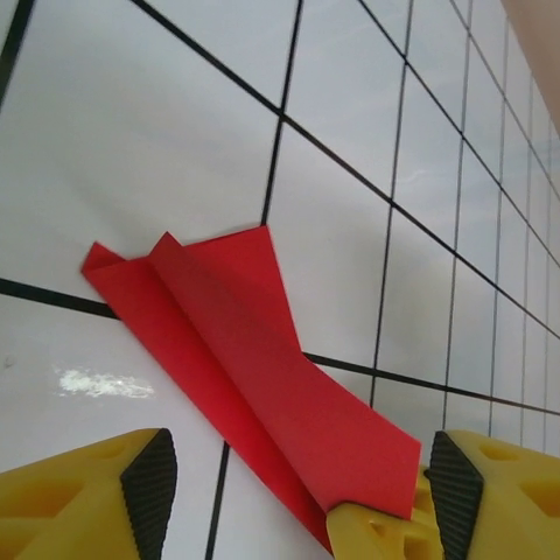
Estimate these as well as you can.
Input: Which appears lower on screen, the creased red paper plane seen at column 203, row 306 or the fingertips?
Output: the fingertips
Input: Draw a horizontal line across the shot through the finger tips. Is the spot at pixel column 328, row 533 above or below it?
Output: below
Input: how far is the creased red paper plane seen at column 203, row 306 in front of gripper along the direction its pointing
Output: approx. 64 millimeters
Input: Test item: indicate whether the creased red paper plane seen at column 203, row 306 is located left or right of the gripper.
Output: left
